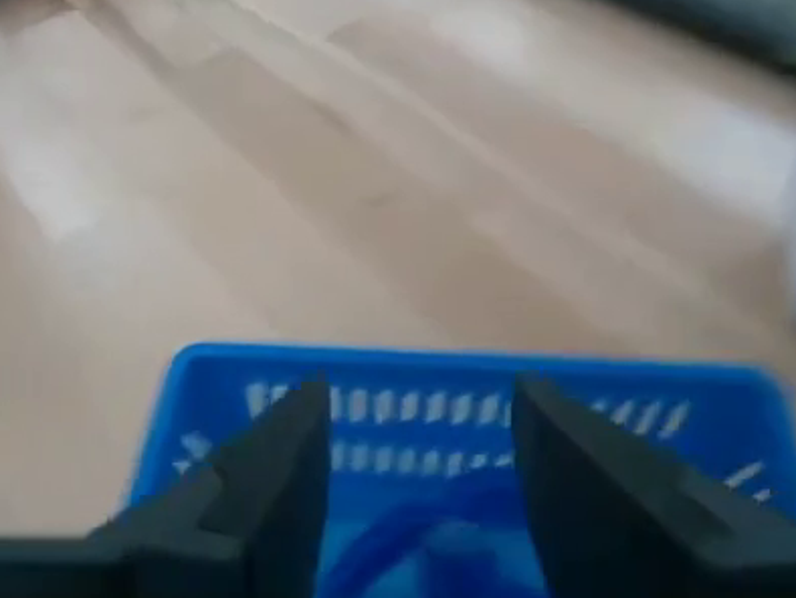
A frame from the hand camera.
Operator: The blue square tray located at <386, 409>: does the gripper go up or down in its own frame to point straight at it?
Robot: Down.
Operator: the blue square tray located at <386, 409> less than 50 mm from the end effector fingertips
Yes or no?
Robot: No.
